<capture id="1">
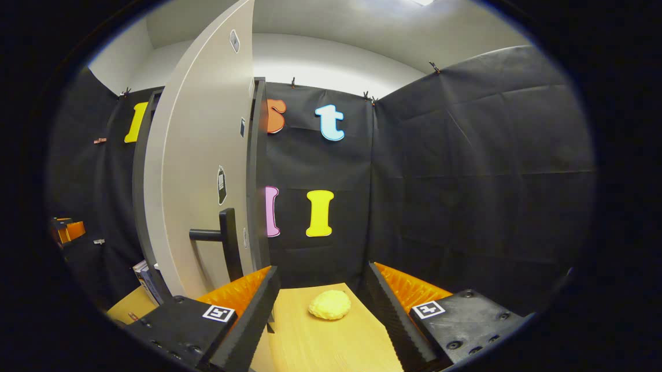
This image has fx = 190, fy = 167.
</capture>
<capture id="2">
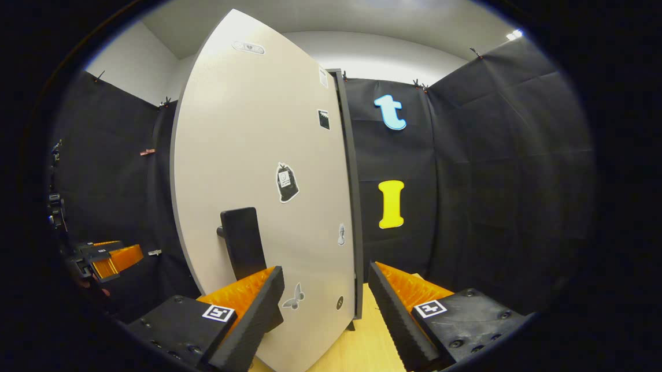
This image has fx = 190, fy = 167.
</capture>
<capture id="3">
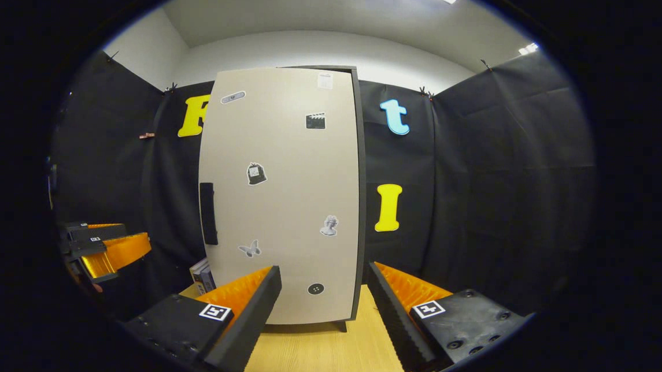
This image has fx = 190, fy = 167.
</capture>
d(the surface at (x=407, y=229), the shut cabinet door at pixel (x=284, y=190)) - 82 cm.
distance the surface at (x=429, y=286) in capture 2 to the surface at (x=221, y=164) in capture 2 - 19 cm.
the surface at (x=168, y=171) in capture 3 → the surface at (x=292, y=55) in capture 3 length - 113 cm.
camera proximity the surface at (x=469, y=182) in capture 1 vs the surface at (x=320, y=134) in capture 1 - The surface at (x=469, y=182) in capture 1.
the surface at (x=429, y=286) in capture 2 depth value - 9 cm.
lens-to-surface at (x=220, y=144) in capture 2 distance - 14 cm.
